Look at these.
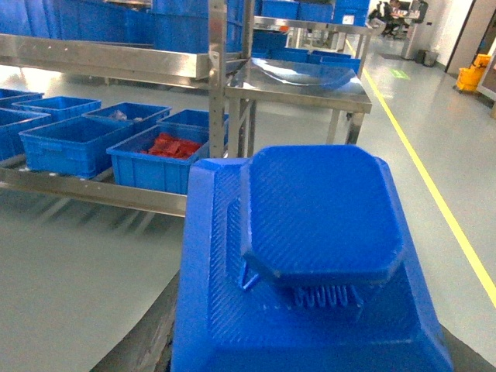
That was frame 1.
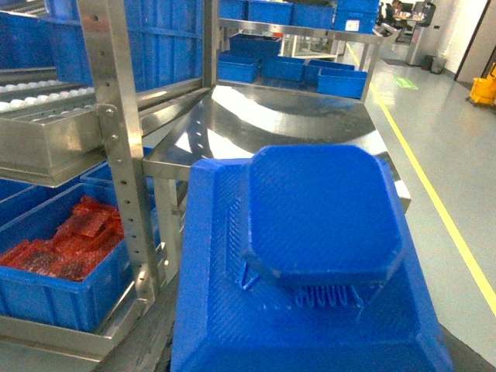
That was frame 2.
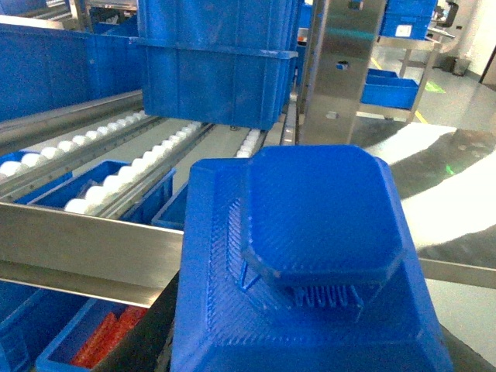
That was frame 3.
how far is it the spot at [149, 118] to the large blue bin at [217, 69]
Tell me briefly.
Somewhere around 23 centimetres.
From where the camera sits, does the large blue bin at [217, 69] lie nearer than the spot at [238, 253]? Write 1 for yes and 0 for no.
0
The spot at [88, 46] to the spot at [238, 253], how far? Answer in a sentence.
I'd say 85 centimetres.
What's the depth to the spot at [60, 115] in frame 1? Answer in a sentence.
The spot at [60, 115] in frame 1 sits about 180 centimetres away.
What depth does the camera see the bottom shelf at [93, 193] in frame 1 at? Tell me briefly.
About 134 centimetres.
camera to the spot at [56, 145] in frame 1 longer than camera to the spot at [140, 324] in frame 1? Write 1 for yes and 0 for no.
1
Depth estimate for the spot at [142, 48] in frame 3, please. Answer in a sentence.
Its depth is about 68 centimetres.
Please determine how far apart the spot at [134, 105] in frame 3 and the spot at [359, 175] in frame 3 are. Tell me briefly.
Roughly 91 centimetres in a straight line.
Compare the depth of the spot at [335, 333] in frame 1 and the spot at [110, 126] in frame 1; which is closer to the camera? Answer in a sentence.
The spot at [335, 333] in frame 1 is closest.
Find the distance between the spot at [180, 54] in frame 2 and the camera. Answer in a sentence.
The camera is 102 centimetres from the spot at [180, 54] in frame 2.
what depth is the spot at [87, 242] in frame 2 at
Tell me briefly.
97 centimetres or so.
